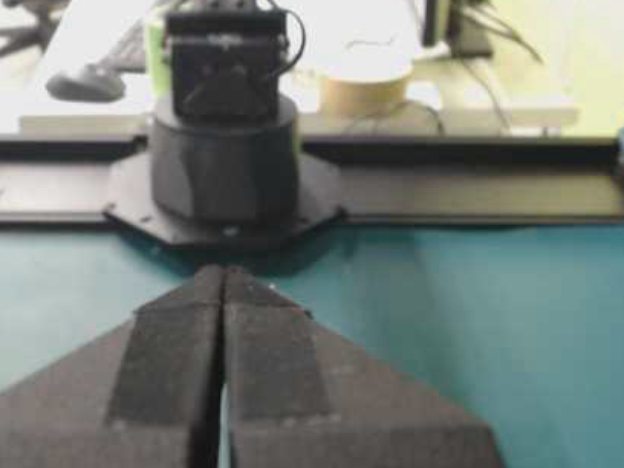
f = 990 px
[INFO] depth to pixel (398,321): 655 mm
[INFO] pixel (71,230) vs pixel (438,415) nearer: pixel (438,415)
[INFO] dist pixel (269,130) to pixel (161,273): 127 mm
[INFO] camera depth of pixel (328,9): 1319 mm
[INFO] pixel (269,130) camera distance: 689 mm
